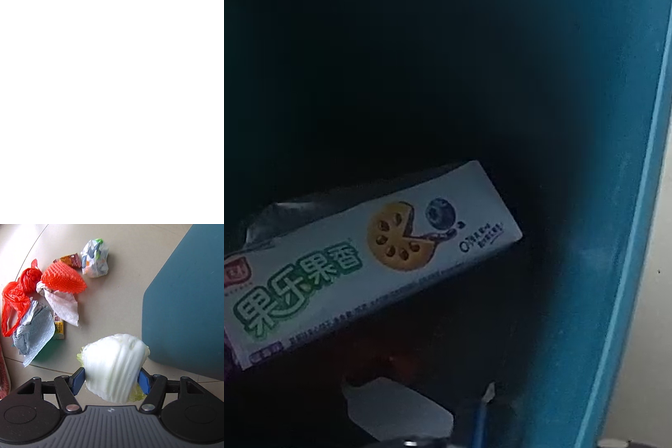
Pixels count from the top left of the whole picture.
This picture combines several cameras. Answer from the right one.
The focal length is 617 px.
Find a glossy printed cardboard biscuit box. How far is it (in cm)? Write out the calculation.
Location: (356, 267)
Opposite edges: (338, 212), (379, 307)
Size in the image = √((379 − 338)² + (307 − 212)²) = 103 px
True size ≈ 5.2 cm
Distance = focal length × true size ÷ size in the image = 617 × 5.2 ÷ 103 = 31.1 cm
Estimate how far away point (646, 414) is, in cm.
36.0
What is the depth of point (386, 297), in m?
0.30
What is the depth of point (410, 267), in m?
0.31
